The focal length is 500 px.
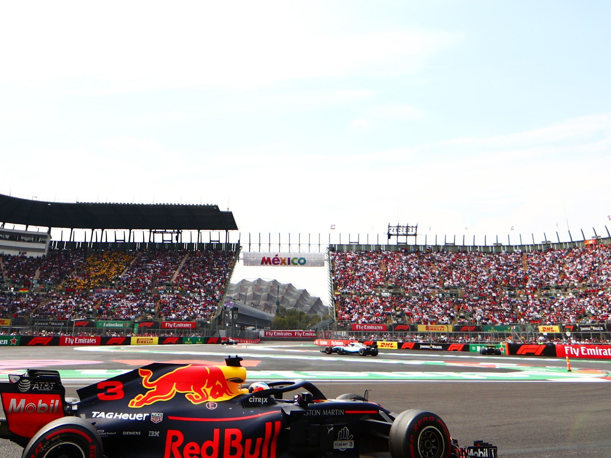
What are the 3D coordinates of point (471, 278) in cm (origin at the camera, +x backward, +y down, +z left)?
(-5720, 586, -1943)

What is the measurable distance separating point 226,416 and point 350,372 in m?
13.9

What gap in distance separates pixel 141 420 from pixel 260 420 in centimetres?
118

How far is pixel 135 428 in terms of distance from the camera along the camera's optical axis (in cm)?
495

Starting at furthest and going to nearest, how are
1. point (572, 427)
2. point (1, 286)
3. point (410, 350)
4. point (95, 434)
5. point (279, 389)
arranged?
point (1, 286) > point (410, 350) > point (572, 427) > point (279, 389) > point (95, 434)

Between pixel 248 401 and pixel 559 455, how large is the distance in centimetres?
415

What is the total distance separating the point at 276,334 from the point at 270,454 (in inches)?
2011

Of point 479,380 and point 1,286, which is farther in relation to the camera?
point 1,286

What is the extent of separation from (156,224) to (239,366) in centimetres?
5645

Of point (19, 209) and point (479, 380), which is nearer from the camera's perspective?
point (479, 380)

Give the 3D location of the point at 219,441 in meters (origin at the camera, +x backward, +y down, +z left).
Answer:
(-5.02, 2.16, 0.86)

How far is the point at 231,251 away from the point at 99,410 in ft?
192

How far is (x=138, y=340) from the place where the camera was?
40799 millimetres

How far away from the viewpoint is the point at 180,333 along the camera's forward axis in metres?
45.2

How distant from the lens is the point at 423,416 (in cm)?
540

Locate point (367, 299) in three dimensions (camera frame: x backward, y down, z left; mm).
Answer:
(-55094, 7909, -6946)

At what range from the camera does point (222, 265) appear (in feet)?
197

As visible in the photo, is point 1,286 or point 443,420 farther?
point 1,286

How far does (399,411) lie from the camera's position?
9.48 meters

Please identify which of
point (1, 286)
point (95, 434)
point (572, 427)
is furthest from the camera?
point (1, 286)

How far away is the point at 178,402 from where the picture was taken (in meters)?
5.15

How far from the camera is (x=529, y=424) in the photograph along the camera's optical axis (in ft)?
27.4

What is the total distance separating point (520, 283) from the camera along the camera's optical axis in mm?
55137
